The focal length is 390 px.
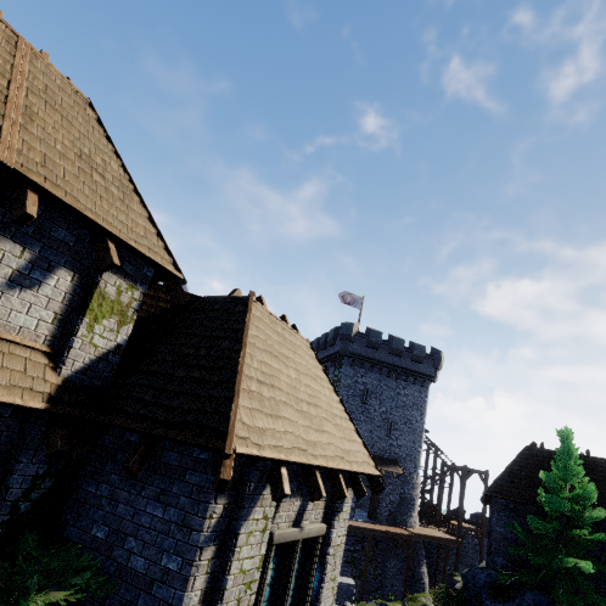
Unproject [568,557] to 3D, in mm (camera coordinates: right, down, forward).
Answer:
(11243, 10772, 15081)

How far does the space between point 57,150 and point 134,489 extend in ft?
18.9

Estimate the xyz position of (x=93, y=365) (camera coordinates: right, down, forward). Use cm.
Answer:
(-366, 113, 706)

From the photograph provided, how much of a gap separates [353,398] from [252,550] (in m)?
30.8

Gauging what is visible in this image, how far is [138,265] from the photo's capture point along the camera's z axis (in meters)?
7.86

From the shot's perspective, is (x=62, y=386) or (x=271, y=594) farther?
(x=271, y=594)

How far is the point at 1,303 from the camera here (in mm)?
6109

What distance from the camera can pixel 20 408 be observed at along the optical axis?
581 centimetres

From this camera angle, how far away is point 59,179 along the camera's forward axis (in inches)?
257

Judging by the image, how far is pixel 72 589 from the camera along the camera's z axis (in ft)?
15.6

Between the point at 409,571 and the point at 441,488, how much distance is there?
1077 centimetres

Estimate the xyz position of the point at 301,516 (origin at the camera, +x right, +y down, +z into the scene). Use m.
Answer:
(-0.01, 4.46, 7.87)

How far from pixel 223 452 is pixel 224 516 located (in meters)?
1.40

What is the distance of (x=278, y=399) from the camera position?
7377mm

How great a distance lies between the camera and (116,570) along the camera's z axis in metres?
5.81

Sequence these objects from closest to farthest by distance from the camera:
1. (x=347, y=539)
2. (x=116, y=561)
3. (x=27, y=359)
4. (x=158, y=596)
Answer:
(x=158, y=596) → (x=116, y=561) → (x=27, y=359) → (x=347, y=539)

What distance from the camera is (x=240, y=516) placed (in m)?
5.89

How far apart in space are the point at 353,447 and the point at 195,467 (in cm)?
513

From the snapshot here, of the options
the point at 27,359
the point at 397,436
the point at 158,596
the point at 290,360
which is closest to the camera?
the point at 158,596

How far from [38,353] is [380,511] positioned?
3478 centimetres

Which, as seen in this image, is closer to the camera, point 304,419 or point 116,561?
point 116,561

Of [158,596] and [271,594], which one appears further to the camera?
[271,594]

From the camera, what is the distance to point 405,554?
30486mm
